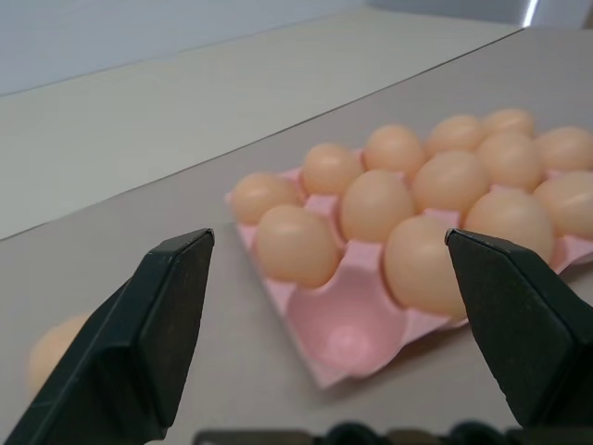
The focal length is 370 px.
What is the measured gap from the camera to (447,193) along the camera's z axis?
193 mm

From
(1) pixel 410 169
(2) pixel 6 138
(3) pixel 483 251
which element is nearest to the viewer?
(3) pixel 483 251

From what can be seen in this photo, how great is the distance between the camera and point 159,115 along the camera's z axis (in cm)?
40.4

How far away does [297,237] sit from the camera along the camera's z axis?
172 millimetres

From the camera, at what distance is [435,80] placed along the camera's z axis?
43.6cm

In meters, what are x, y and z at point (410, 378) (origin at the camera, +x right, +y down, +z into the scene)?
(0.050, 0.067, 0.157)

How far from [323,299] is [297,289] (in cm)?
1.5

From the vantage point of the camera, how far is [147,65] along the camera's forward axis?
0.580 m

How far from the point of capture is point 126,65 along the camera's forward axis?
593 millimetres

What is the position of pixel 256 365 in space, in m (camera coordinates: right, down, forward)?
(-0.018, 0.064, 0.164)

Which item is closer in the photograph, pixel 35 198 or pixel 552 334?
pixel 552 334

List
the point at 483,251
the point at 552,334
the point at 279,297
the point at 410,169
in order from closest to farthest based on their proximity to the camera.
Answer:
the point at 552,334
the point at 483,251
the point at 279,297
the point at 410,169

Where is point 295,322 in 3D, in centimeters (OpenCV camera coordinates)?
(0.0, 4.2, 15.7)

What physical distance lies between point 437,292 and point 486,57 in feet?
1.564

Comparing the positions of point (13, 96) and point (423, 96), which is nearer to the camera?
point (423, 96)

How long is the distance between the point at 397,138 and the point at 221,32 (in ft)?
1.853

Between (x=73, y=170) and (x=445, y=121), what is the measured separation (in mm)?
306

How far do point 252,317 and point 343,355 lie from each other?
0.171 ft

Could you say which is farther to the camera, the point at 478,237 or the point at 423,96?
the point at 423,96

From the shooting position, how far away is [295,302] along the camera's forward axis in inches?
6.30

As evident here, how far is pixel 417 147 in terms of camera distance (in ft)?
0.770

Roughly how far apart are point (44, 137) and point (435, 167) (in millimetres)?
388

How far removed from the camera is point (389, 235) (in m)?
0.180
